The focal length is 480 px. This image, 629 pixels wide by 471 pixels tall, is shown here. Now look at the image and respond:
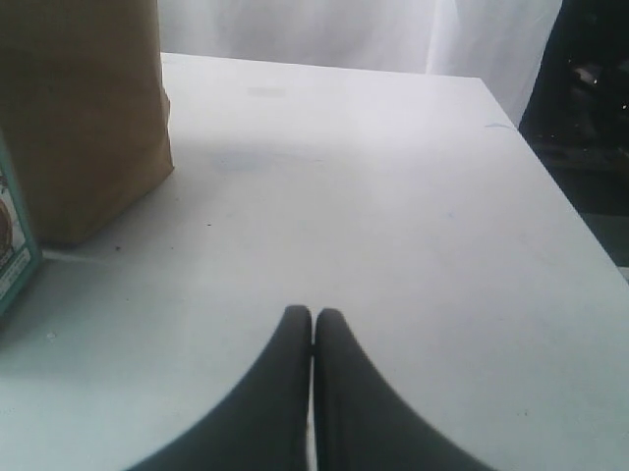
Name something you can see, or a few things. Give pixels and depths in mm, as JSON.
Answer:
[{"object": "bag", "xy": [84, 107], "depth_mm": 322}]

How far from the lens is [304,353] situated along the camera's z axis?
9.3 cm

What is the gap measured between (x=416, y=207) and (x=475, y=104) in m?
0.254

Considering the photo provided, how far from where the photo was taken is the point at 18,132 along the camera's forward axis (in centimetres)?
30.1

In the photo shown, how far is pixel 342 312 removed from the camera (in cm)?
32.2

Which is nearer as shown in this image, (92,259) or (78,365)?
(78,365)

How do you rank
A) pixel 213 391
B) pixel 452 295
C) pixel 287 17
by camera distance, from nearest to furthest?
1. pixel 213 391
2. pixel 452 295
3. pixel 287 17

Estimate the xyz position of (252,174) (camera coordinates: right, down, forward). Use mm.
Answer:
(-58, -37, 459)

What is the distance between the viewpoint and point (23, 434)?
0.813ft

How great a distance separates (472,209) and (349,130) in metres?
0.176

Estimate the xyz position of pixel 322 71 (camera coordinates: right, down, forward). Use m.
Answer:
(0.013, -0.202, 0.687)

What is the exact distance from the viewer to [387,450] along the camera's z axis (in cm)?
6.4

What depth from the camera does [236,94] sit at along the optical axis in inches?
23.98

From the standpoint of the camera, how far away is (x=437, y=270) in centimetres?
35.9

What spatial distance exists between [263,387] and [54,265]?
32.1 cm

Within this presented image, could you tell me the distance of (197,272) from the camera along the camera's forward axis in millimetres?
347

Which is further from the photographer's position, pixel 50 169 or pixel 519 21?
pixel 519 21

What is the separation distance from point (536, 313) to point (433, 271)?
0.236 feet
